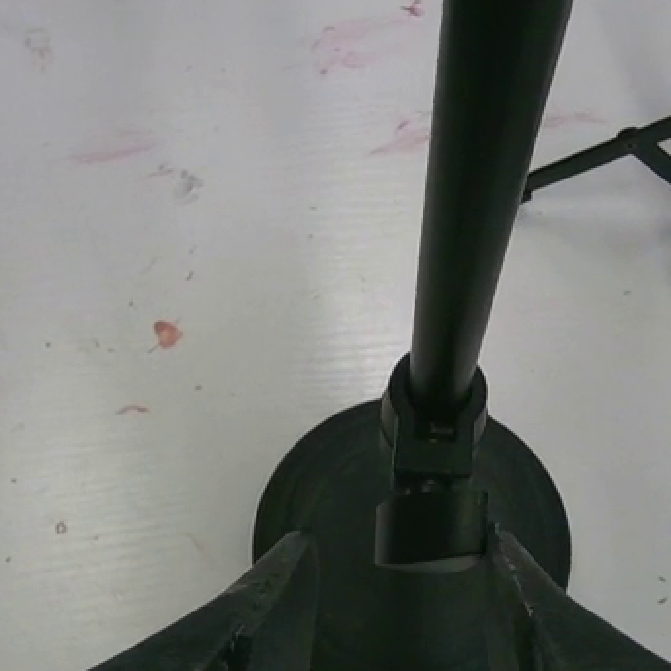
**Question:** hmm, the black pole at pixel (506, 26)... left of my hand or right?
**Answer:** Right

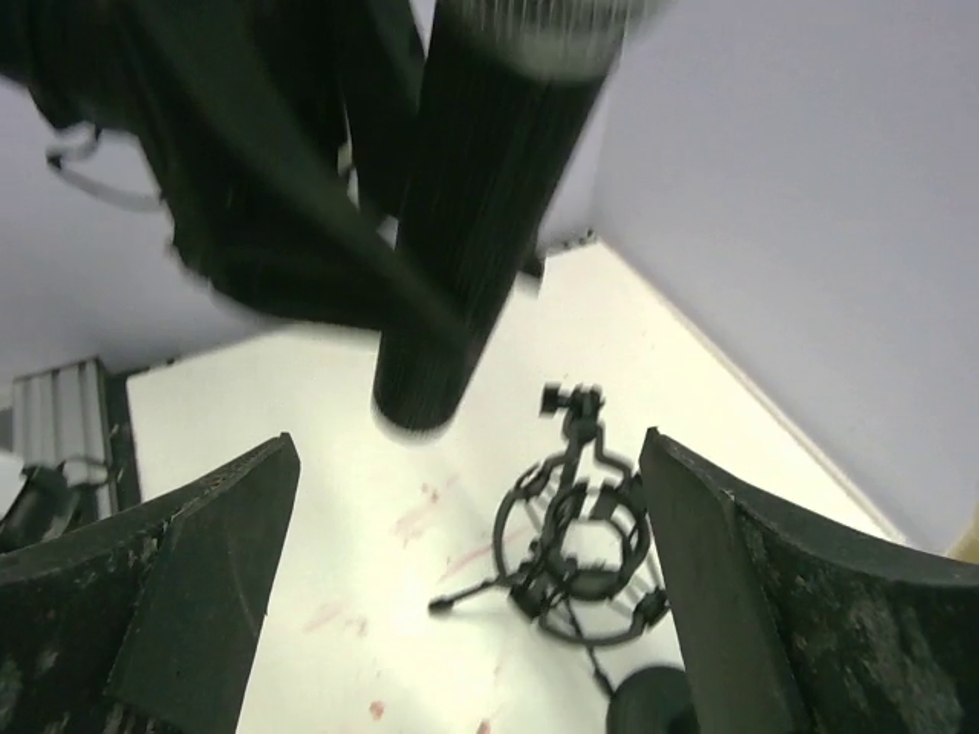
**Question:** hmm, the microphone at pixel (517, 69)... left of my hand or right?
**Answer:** Right

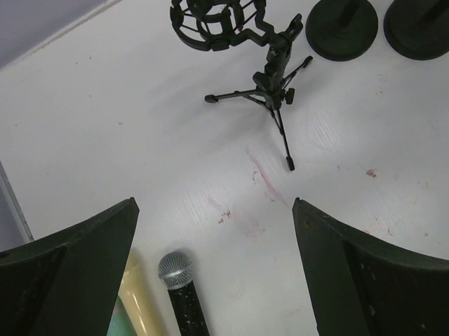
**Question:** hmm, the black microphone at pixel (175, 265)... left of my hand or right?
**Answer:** Left

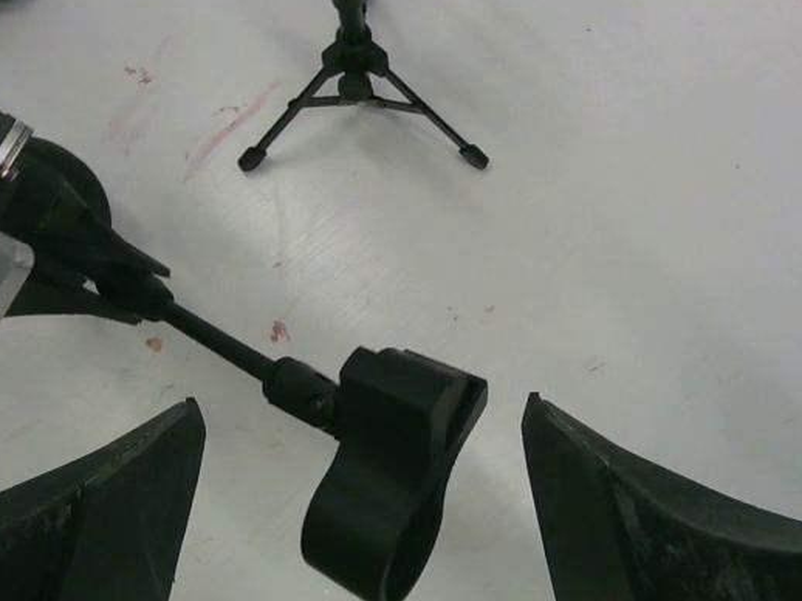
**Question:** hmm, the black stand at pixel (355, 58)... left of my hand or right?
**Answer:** Left

